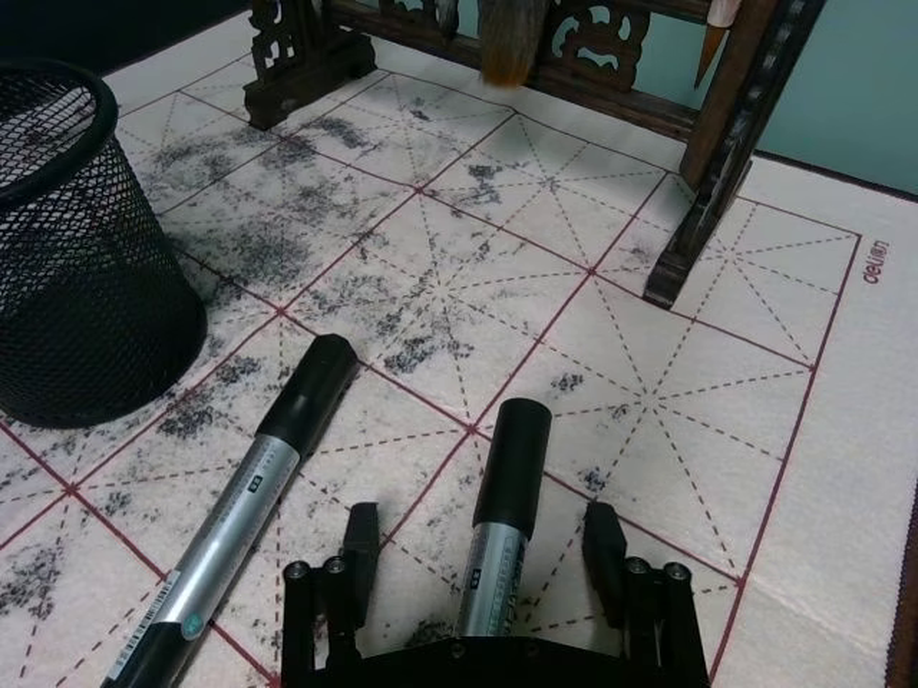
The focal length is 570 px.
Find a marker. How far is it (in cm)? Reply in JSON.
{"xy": [161, 645], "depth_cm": 15.4}
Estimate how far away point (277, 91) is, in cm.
33.9
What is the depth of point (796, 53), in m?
0.20
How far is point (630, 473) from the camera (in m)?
0.20
